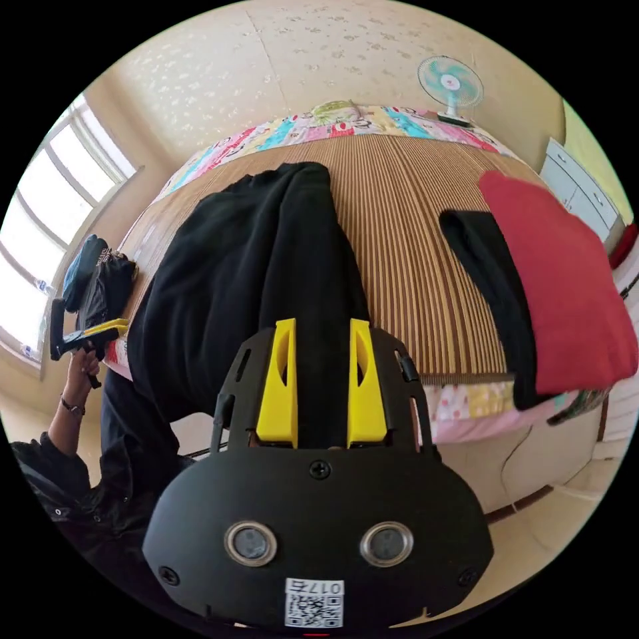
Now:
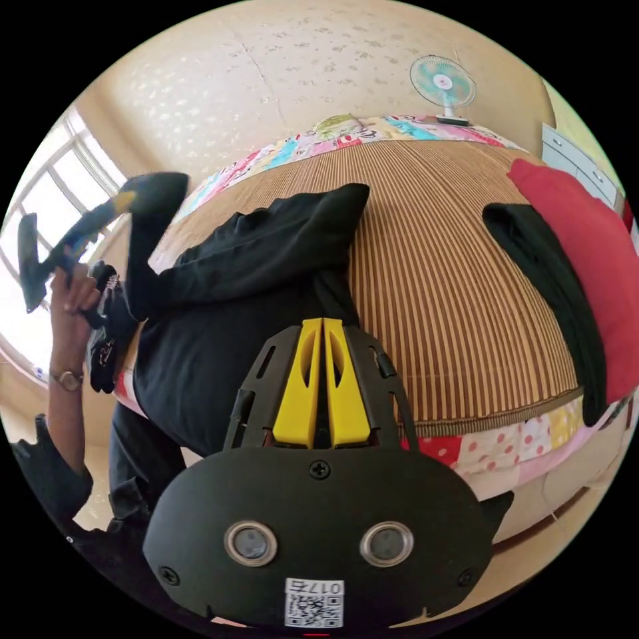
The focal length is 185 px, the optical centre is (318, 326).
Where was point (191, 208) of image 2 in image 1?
[182, 182]
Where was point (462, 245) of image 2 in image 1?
[410, 242]
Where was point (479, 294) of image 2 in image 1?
[413, 283]
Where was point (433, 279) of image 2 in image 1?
[376, 268]
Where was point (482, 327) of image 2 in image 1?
[409, 308]
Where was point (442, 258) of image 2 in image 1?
[389, 252]
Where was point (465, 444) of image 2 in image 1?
hidden
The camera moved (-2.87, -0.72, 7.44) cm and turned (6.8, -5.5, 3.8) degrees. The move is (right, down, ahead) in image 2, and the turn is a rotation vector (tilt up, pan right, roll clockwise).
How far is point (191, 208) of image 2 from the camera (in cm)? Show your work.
Match in image 1: (182, 182)
Lens distortion: too large to triangulate
Estimated depth ≈ 90.9 cm
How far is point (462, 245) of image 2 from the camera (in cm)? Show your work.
Match in image 1: (410, 242)
Lens distortion: too large to triangulate
Estimated depth ≈ 20.4 cm
